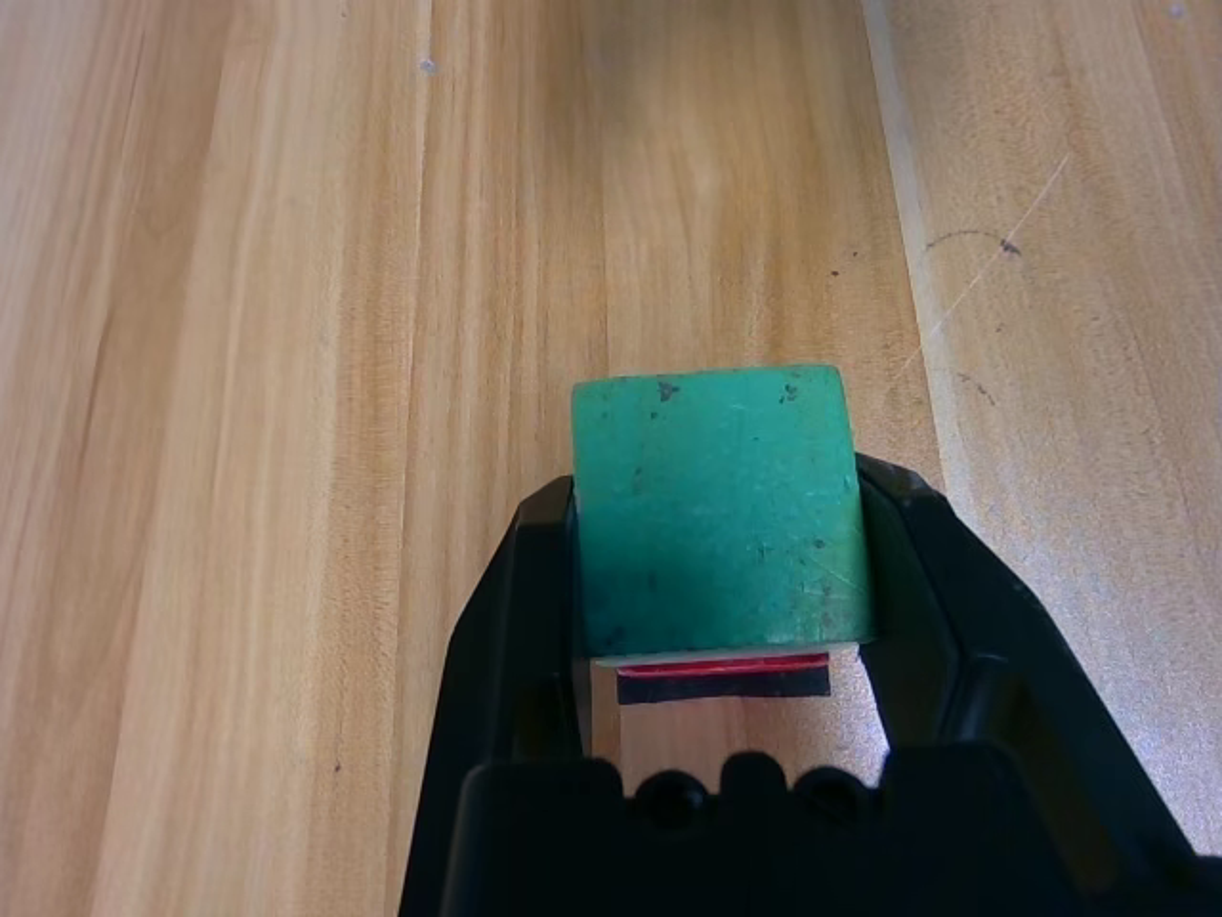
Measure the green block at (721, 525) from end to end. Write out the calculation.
Physical span ≈ 3.9 cm
Opposite edges: (711, 373), (730, 655)
Span in the image = √((730 − 711)² + (655 − 373)²) = 283 px
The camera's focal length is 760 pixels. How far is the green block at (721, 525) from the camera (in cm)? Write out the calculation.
Depth = focal length × physical span ÷ span in the image = 760 × 3.9 ÷ 283 = 10.5 cm
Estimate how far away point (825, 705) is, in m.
0.170
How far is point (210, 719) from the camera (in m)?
0.197
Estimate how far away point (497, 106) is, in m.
0.237
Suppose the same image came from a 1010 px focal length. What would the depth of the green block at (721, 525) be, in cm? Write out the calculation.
Depth = focal length × physical span ÷ span in the image = 1010 × 3.9 ÷ 283 = 13.9 cm
